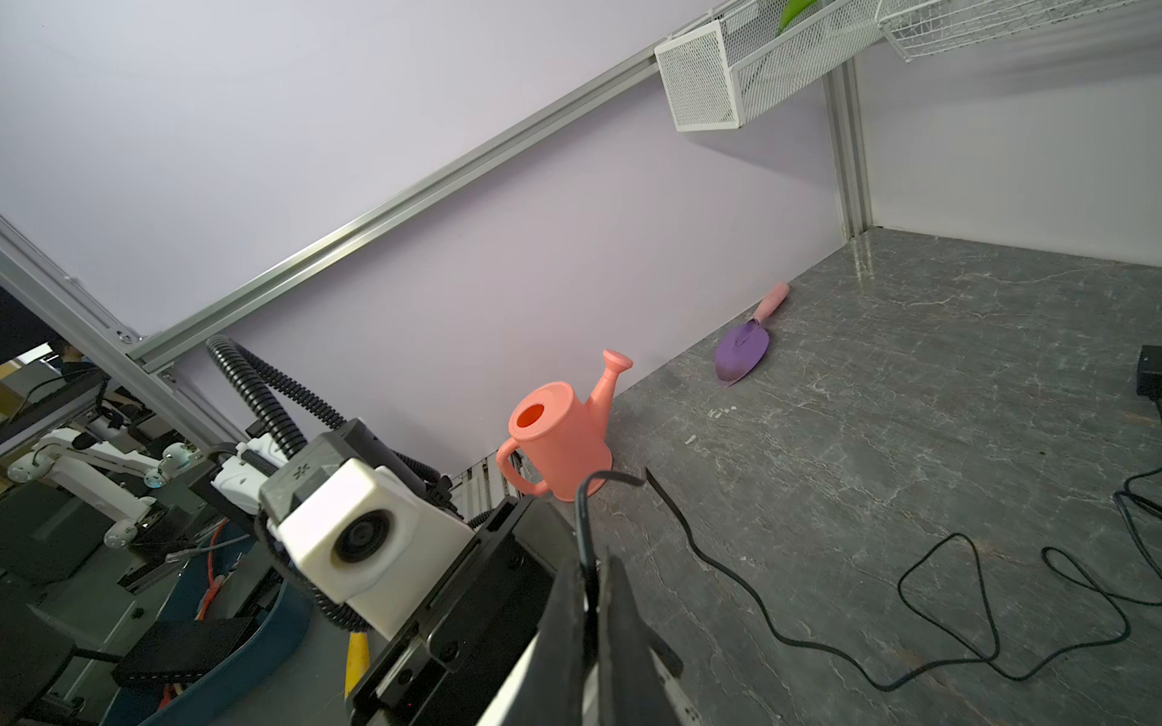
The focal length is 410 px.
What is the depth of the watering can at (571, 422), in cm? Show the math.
True size ≈ 12.4 cm
Opposite edges: (514, 410), (607, 430)
Size in the image = sqrt((607 - 514)^2 + (430 - 410)^2) = 95 px
Distance = focal length * true size / size in the image = 410 * 12.4 / 95 = 53.5 cm
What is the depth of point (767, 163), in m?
0.659
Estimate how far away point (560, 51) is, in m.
0.521
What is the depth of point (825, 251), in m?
0.753
